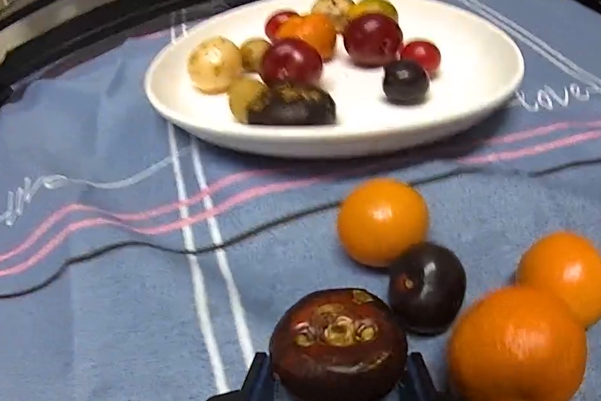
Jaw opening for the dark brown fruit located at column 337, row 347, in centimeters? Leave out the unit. 3.9
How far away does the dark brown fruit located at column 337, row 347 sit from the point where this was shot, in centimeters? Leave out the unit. 10.9
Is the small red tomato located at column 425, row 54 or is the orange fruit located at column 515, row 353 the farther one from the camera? small red tomato
